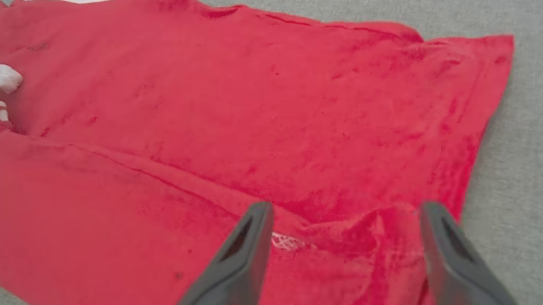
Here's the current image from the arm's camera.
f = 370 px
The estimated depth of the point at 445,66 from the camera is 21.0 cm.
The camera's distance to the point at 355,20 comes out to 26.9 cm.
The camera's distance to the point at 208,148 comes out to 22.5 cm.
